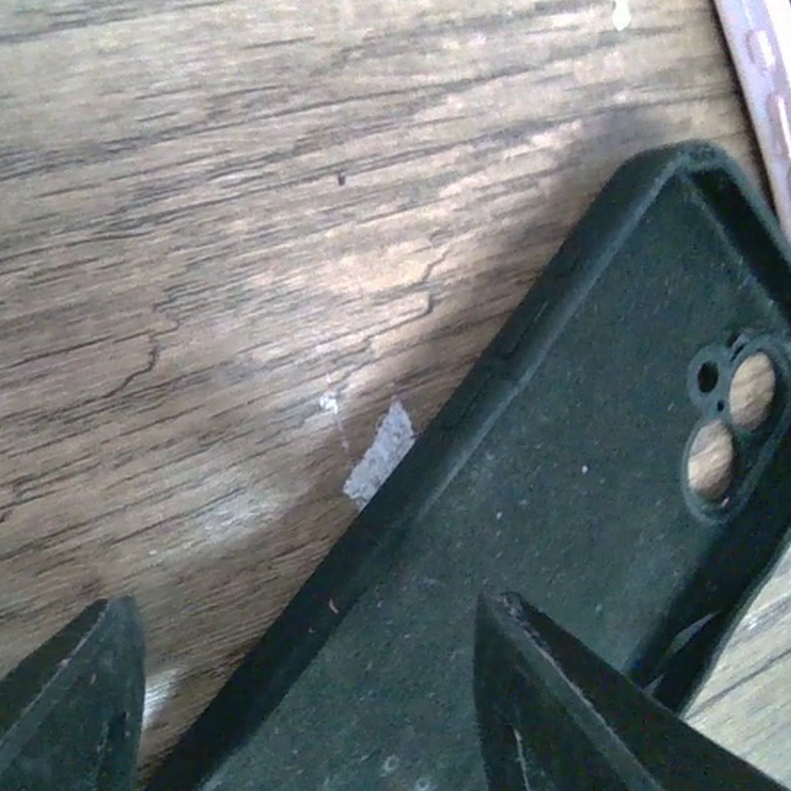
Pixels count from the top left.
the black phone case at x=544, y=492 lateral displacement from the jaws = Right 4.2 centimeters
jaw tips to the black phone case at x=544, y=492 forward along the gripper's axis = 3.2 centimeters
